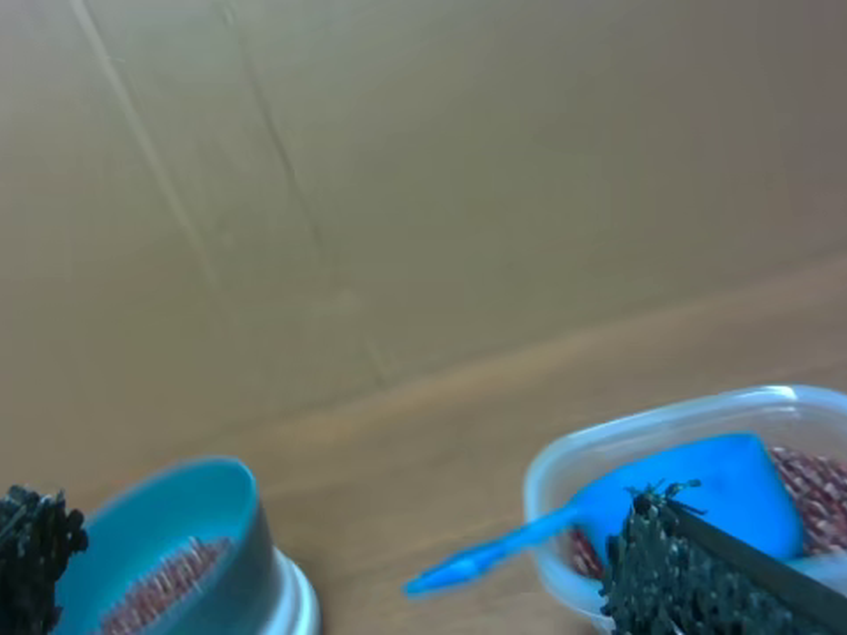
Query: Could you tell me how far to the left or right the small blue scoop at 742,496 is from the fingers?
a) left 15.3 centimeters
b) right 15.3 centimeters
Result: b
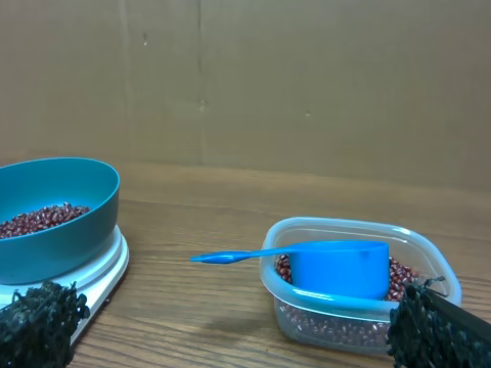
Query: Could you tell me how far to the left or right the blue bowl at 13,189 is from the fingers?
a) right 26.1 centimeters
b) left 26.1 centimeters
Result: b
